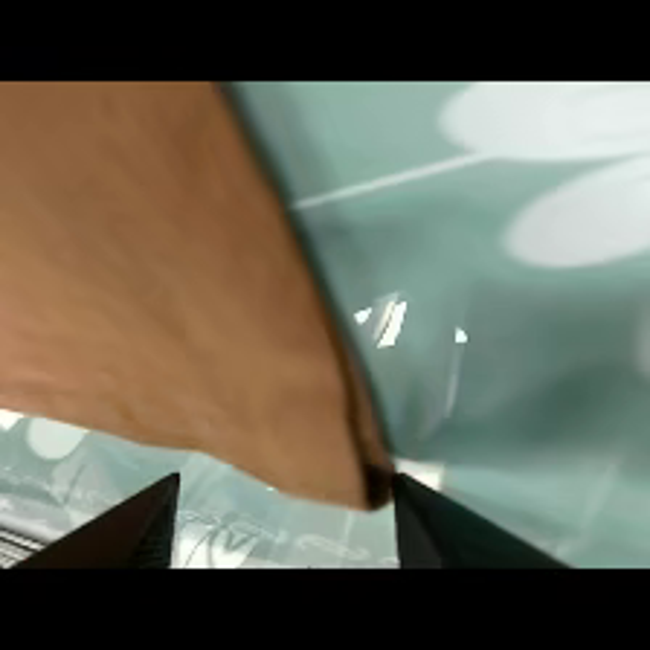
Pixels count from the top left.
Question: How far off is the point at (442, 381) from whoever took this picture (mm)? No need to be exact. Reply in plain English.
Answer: Looks like 154 millimetres.

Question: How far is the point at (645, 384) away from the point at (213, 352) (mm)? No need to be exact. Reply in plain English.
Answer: Just about 108 millimetres.

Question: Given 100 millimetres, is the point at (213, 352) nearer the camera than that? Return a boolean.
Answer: false

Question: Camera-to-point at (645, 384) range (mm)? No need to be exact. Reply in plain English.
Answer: 126 millimetres from the camera.

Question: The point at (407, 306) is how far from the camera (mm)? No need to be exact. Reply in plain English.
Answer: About 143 millimetres.

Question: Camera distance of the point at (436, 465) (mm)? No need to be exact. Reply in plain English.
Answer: 178 millimetres, roughly.

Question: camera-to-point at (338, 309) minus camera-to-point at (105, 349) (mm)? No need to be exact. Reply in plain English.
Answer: Approximately -63 millimetres.

